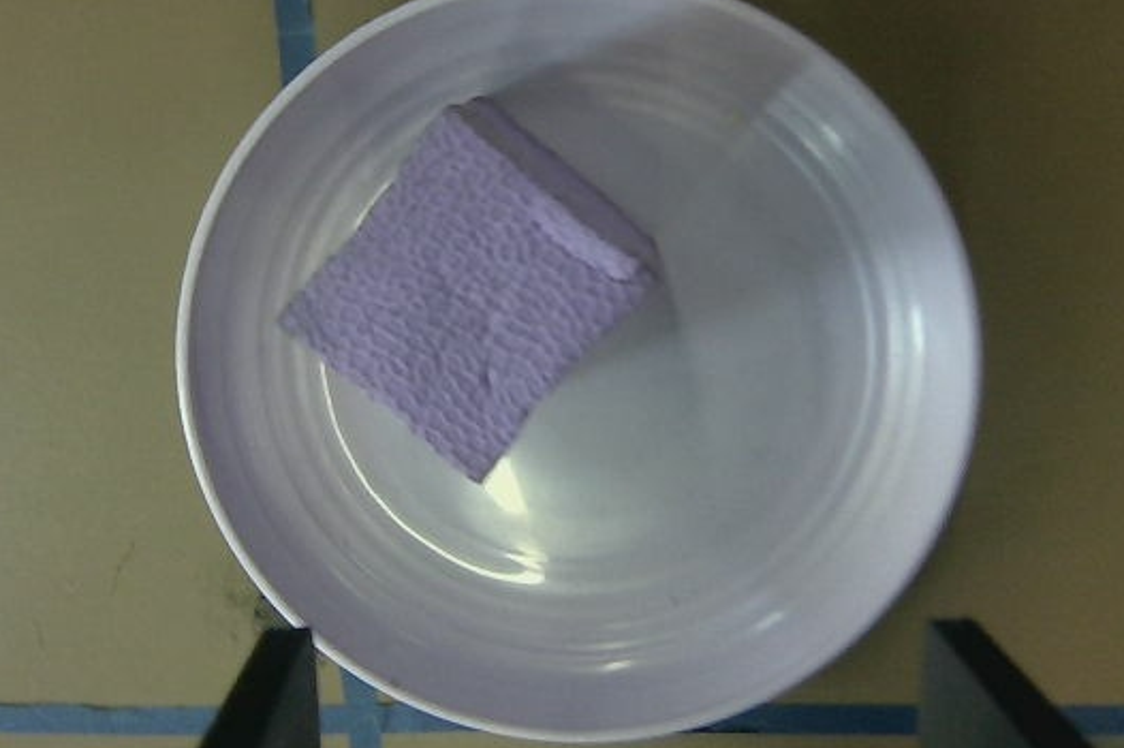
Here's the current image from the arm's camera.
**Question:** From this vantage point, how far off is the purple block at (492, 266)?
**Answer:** Roughly 9.6 inches

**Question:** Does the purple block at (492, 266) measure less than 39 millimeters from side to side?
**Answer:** No

